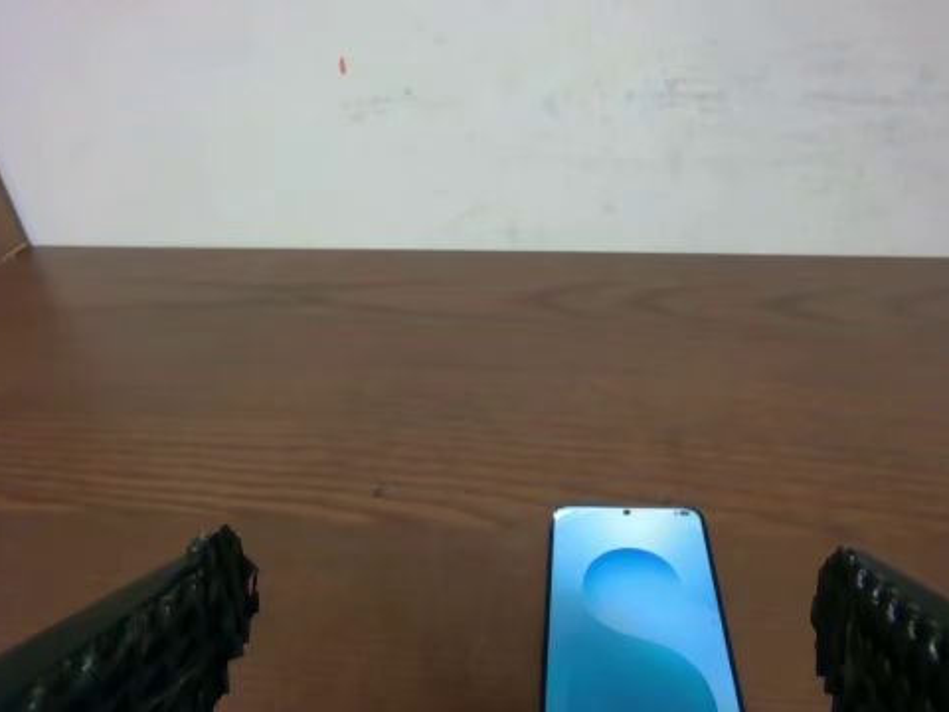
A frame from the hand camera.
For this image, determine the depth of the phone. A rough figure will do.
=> It's roughly 25 cm from the lens.
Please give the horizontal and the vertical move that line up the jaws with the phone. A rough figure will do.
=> Correction is 4 cm to the right and 15 cm down.
